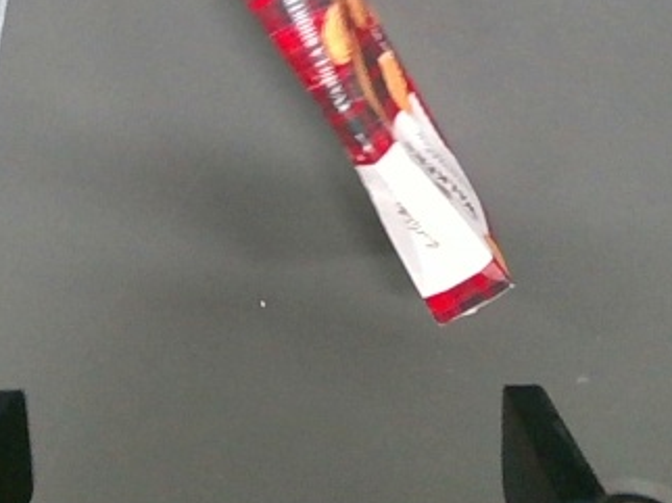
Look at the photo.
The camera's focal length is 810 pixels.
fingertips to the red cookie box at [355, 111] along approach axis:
20.5 centimetres.
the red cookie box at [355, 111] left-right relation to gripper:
Right.
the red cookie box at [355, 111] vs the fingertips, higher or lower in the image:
Higher.
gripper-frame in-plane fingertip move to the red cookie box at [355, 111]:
3.0 centimetres right; 3.0 centimetres up.
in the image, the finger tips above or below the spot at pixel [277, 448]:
Above.
